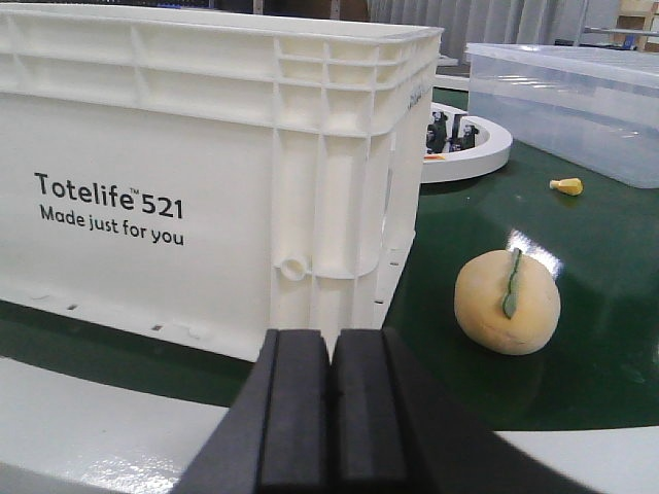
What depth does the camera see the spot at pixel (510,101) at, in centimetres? 109.7 cm
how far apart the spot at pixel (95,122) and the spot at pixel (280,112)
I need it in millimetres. 130 mm
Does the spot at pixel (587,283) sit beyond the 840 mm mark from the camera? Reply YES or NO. NO
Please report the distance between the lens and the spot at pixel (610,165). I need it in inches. 33.9 in
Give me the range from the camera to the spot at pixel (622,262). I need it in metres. 0.565 m
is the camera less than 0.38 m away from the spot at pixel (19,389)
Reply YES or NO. YES
